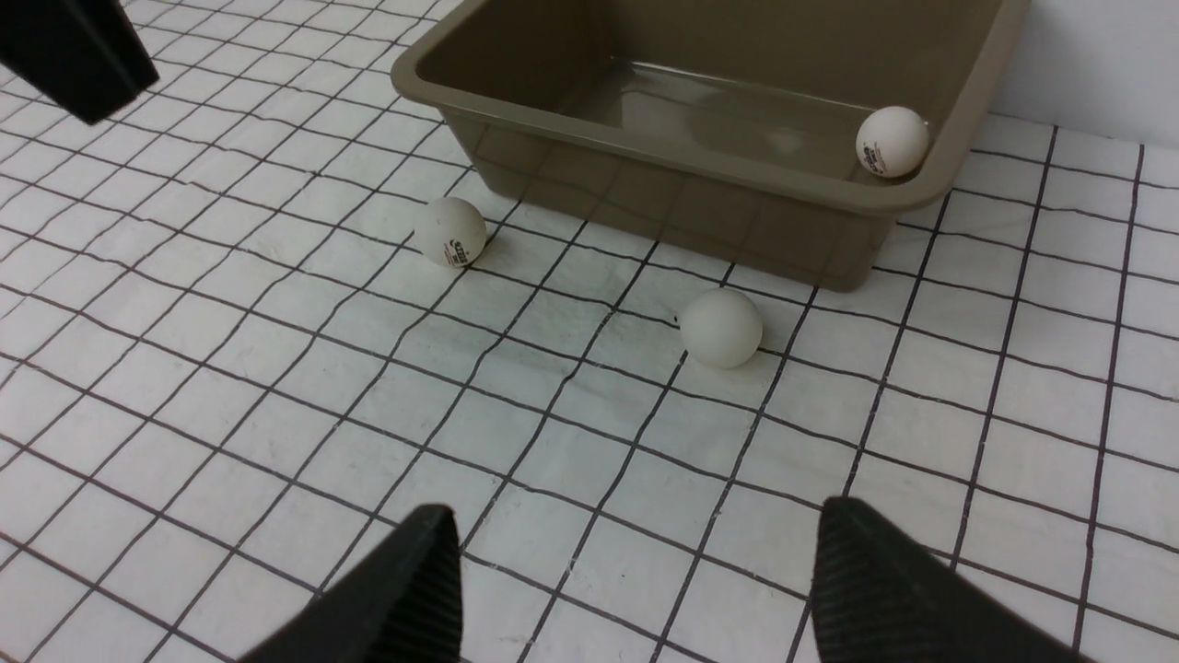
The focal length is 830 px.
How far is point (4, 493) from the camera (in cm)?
41.5
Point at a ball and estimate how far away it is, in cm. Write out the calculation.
Position in the image: (718, 319)
Endpoints: (685, 347), (757, 311)
Span in pixels = sqrt((757 - 685)**2 + (347 - 311)**2) = 80 px
True span ~ 3.8 cm
Distance = focal length * true span / span in pixels = 830 * 3.8 / 80 = 39.4 cm
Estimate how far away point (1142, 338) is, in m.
0.408
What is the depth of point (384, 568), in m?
0.096
